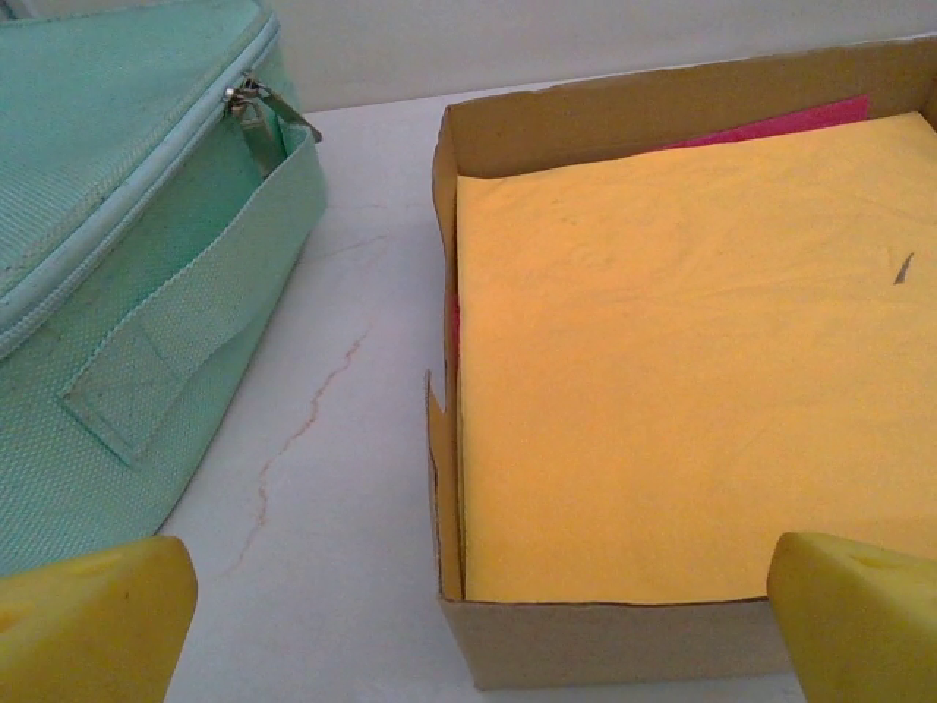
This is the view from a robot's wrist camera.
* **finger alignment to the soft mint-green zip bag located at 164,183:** left: 10 centimeters, then up: 4 centimeters
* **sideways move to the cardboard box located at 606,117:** right: 6 centimeters
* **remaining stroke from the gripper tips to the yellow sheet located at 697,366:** 9 centimeters
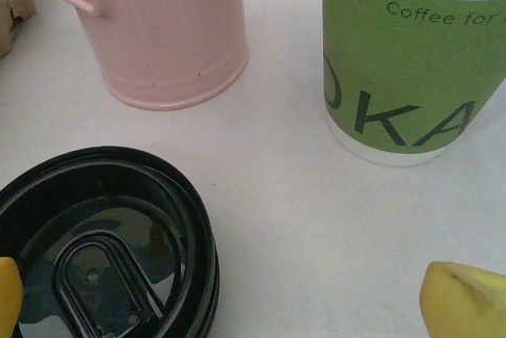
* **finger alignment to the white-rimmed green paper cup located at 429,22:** right: 6 centimeters, then up: 5 centimeters
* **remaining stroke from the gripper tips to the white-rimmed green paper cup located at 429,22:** 5 centimeters
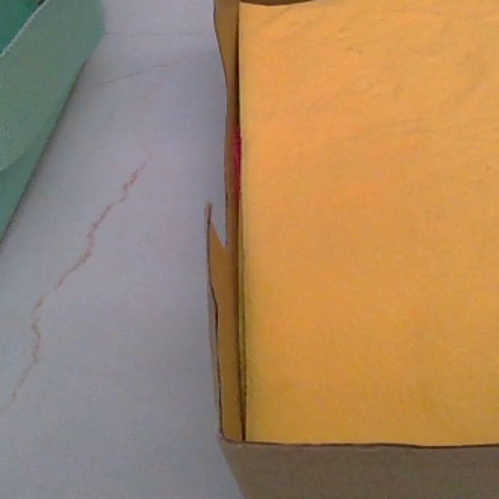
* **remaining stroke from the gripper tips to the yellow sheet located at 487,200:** 9 centimeters
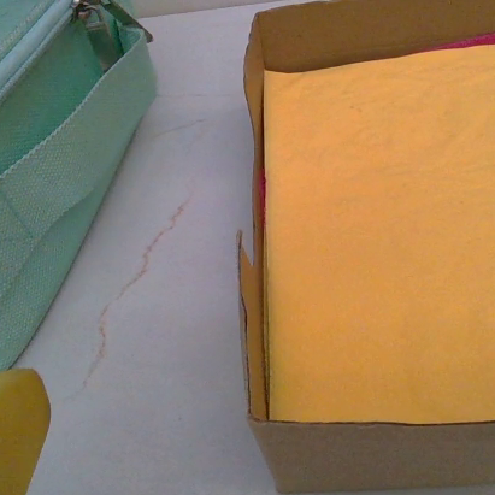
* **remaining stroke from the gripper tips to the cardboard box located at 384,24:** 20 centimeters
